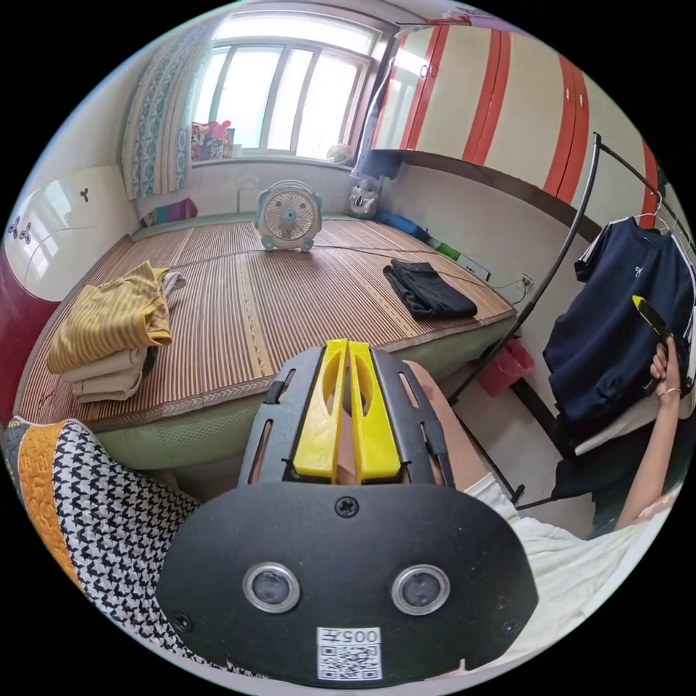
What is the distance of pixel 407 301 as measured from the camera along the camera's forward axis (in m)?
0.713

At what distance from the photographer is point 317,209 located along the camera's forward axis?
82.1cm

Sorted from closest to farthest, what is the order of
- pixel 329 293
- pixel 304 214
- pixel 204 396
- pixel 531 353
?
pixel 204 396 → pixel 329 293 → pixel 304 214 → pixel 531 353

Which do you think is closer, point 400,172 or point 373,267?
point 373,267

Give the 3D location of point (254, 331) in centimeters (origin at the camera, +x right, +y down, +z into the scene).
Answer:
(-24.7, -5.4, 49.1)

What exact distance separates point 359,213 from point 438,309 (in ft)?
5.069

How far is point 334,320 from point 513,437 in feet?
4.639

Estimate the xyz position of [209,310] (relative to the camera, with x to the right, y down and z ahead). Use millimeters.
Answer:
(-413, -123, 509)

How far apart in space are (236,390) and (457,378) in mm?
1271

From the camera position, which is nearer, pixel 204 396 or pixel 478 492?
pixel 478 492

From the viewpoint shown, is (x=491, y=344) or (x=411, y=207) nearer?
(x=491, y=344)

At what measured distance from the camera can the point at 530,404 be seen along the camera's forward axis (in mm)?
1206

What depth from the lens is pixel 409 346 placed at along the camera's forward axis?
59.4cm

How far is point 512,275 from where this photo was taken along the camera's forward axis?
115.4 centimetres

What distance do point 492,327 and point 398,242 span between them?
2.942ft

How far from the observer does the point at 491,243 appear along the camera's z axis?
47.53 inches

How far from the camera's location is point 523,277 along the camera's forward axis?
1.089 meters

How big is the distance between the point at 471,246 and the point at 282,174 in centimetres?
172.5

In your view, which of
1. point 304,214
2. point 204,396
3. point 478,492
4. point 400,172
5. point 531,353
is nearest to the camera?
point 478,492

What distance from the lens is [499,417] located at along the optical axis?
1144 millimetres

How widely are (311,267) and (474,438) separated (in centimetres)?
128.9

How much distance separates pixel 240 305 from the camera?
54.4 cm

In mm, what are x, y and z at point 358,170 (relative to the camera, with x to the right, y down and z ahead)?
(67, -1606, 1371)
